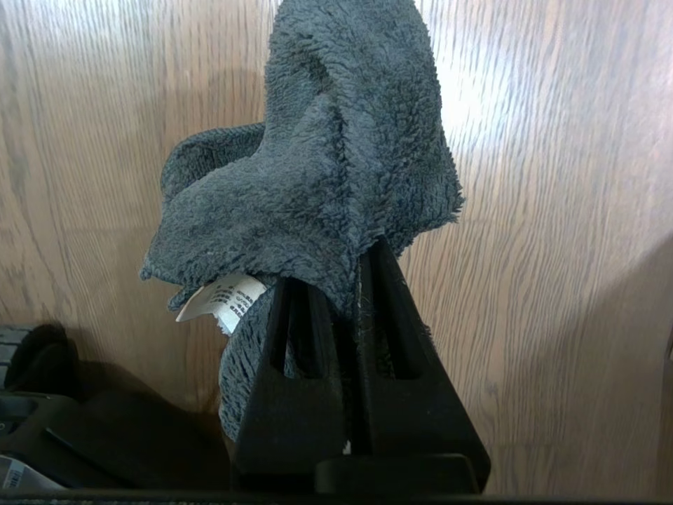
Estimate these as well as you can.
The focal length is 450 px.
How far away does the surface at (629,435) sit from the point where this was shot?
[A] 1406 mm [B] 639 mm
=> [B] 639 mm
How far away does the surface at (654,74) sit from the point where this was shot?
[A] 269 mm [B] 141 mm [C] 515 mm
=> [C] 515 mm
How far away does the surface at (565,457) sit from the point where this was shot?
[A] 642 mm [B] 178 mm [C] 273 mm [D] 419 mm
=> [A] 642 mm
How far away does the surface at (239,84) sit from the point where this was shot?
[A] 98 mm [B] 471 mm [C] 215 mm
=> [B] 471 mm
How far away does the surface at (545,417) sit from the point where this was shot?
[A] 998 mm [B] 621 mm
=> [B] 621 mm
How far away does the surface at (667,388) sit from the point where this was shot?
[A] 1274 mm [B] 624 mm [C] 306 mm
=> [B] 624 mm
